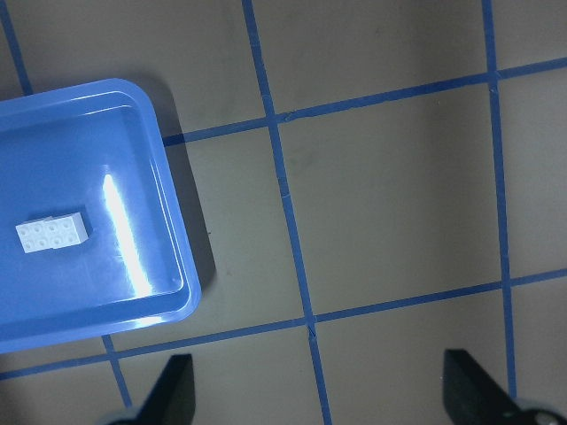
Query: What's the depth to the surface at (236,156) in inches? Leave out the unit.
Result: 17.7
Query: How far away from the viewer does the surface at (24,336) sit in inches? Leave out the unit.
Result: 18.6
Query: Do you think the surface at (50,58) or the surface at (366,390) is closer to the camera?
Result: surface at (50,58)
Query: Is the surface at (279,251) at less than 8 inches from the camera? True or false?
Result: False
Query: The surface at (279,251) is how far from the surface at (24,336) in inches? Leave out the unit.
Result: 12.2
